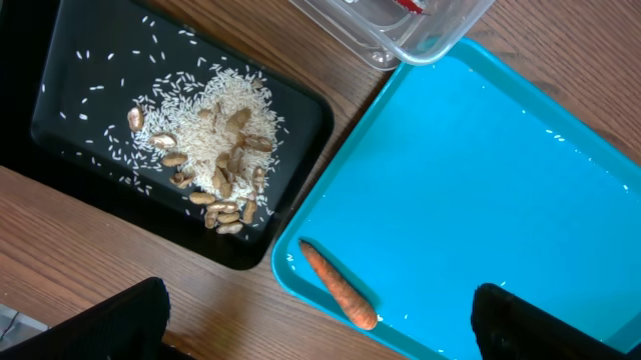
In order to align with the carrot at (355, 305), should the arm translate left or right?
It's right for the carrot at (355, 305).
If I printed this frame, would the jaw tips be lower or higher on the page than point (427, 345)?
In the frame, the jaw tips appear higher than point (427, 345).
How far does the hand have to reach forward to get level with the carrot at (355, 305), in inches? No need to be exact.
7in from the fingertips.
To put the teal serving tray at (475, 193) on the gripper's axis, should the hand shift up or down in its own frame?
It's down in the gripper's frame.
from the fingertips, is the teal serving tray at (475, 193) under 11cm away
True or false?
false
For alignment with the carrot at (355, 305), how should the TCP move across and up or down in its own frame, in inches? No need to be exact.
The gripper should go 1in to the right and 8in down.
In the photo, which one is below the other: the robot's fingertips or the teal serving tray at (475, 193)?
The robot's fingertips appear below the teal serving tray at (475, 193) in the photo.
